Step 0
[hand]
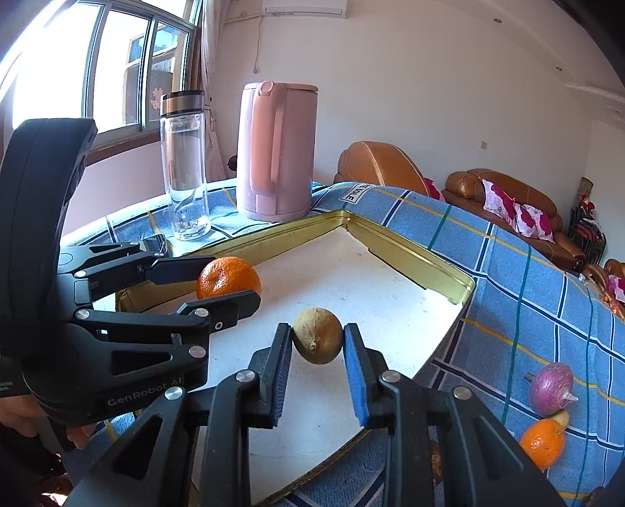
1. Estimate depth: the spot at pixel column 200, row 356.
8.2 cm
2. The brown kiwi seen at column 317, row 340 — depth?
10.8 cm
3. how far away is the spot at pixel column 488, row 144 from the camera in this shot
191.5 cm
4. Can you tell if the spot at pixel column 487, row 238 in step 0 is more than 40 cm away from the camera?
no
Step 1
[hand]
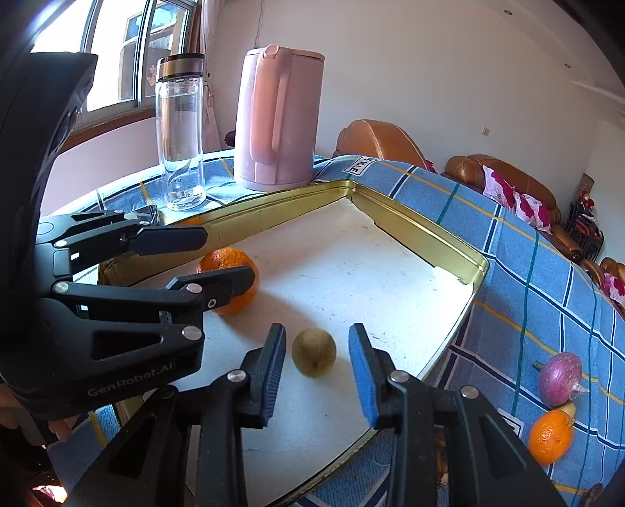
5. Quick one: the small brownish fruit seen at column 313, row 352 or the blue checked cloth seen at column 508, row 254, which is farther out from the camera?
the blue checked cloth
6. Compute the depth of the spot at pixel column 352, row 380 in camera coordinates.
13.7 cm
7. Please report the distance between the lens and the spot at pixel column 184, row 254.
18.9 cm
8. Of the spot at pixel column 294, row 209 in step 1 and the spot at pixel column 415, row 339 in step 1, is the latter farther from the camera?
no
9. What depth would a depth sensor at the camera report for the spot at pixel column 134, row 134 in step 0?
100.4 cm
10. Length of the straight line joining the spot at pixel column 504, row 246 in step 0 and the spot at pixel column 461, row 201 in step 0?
209.6 cm
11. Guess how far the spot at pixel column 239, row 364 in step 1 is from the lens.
13.6 cm
